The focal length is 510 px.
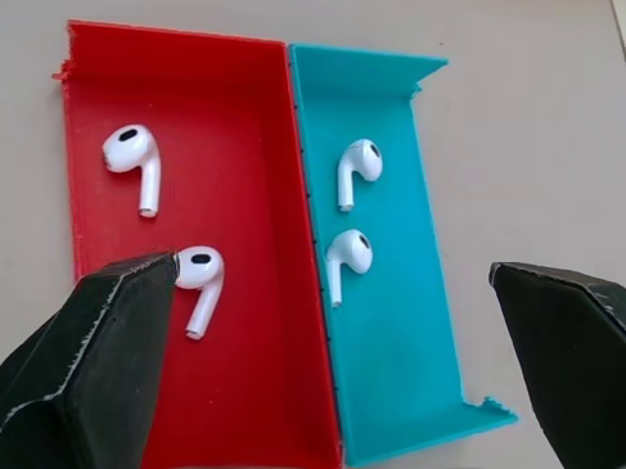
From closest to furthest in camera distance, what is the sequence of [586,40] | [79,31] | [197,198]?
[79,31], [197,198], [586,40]

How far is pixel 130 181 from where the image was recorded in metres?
0.177

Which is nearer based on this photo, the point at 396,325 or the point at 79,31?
the point at 79,31

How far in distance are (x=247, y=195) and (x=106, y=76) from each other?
65mm

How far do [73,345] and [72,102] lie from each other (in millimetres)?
139

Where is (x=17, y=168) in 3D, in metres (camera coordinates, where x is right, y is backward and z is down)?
(-0.098, -0.166, -0.022)

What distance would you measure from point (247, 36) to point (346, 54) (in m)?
0.045

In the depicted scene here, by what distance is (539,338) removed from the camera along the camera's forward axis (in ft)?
0.290

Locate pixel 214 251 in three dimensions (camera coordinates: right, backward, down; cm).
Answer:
(-3.4, -17.4, 0.6)

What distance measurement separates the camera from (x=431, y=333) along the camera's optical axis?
21.0cm

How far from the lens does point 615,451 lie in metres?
0.070

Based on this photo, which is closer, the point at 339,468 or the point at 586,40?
the point at 339,468

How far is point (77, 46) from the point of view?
0.160 meters

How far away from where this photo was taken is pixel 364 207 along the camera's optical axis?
0.213 metres

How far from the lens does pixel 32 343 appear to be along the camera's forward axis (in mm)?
63

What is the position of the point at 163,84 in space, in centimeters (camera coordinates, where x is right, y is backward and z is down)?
(-5.5, -18.7, -5.6)

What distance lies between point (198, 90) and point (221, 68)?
1.4 cm

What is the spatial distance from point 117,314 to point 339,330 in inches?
5.22

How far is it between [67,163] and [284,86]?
3.12 inches

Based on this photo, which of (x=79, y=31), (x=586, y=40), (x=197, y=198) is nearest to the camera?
(x=79, y=31)

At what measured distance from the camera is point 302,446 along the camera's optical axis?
0.567 feet

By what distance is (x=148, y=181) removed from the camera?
174 mm

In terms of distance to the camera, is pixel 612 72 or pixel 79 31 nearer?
pixel 79 31
